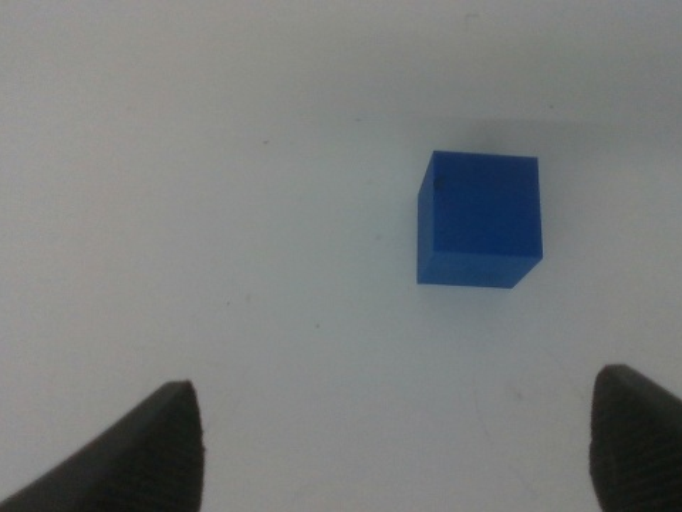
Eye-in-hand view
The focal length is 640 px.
the blue cube lateral side ... right
the blue cube depth from viewpoint ... 12 in
